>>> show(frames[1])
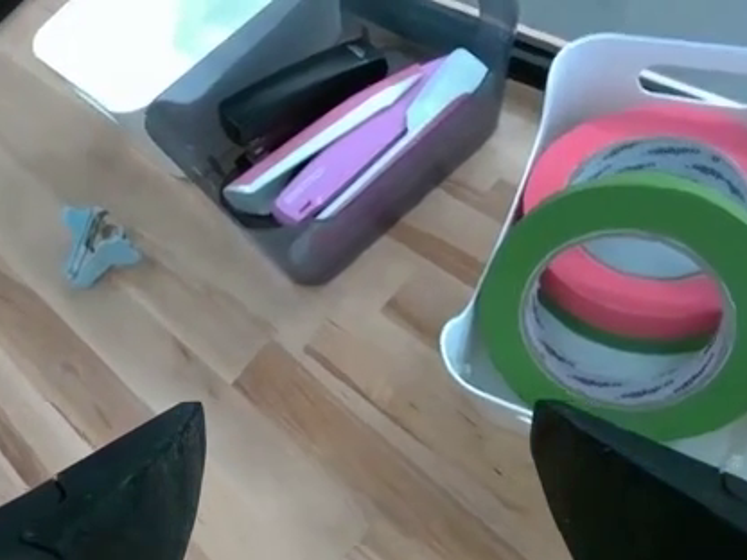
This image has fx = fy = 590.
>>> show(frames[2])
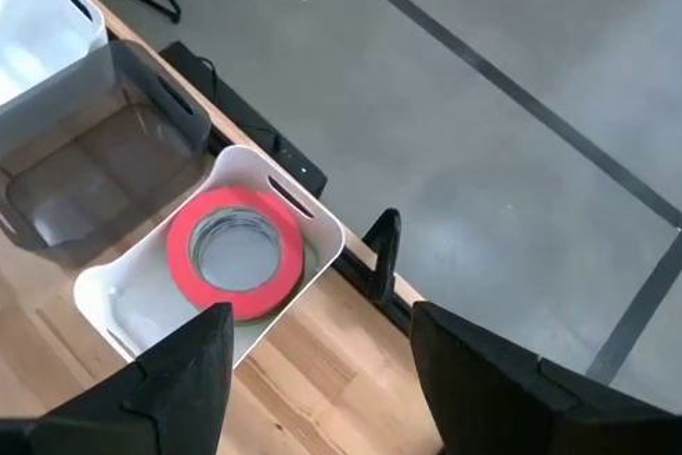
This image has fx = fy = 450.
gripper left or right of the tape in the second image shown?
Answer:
Right
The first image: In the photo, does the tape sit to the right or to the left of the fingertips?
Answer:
Right
